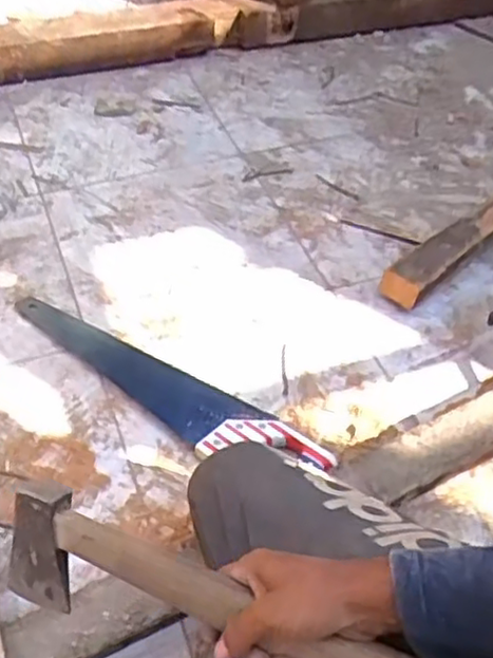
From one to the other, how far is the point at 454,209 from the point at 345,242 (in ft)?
0.713

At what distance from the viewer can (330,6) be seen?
1.724m

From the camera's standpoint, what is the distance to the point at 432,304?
116.2 cm

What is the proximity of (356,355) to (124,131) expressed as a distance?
742 millimetres

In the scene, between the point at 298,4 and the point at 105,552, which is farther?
the point at 298,4

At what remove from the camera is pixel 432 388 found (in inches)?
41.70

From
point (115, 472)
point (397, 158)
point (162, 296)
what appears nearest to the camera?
point (115, 472)

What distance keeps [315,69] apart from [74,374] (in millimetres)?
1008

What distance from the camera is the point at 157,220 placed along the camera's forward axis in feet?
4.278

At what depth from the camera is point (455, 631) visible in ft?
1.437

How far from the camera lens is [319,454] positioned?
941 millimetres

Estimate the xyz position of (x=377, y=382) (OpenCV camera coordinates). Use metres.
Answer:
(0.188, 0.080, 1.056)

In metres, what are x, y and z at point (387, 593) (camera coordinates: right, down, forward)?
(0.089, 0.168, 0.450)

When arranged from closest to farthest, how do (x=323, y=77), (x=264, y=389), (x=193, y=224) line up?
1. (x=264, y=389)
2. (x=193, y=224)
3. (x=323, y=77)

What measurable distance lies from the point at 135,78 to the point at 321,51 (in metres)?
0.436

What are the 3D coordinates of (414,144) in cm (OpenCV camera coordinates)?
(32.1, -35.4, 146.3)

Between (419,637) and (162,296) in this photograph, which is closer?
(419,637)

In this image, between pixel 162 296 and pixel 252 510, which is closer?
pixel 252 510

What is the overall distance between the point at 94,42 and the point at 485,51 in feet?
2.919

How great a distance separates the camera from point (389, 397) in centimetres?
103.9

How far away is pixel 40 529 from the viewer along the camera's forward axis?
553mm

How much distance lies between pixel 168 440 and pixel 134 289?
30.9cm

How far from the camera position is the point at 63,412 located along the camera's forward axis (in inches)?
38.57
